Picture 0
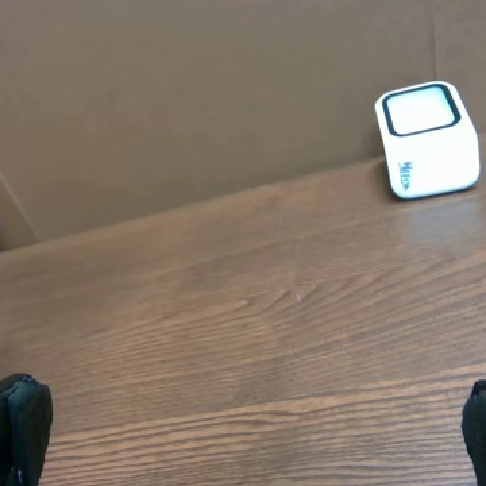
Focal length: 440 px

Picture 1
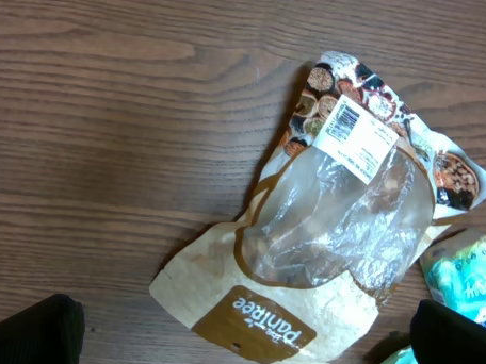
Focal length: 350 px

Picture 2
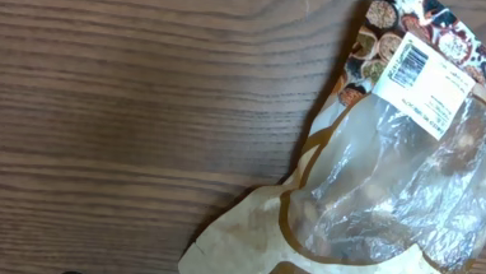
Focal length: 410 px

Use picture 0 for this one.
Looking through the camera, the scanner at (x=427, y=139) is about 44.5 centimetres away.
